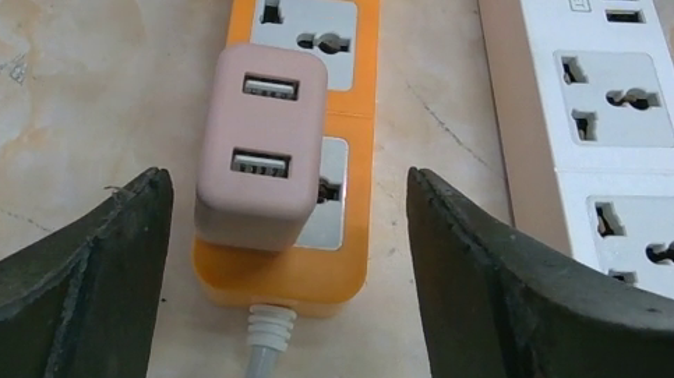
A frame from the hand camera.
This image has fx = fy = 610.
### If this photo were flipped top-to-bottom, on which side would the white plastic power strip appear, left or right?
right

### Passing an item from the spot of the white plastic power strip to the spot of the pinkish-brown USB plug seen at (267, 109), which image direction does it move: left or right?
left

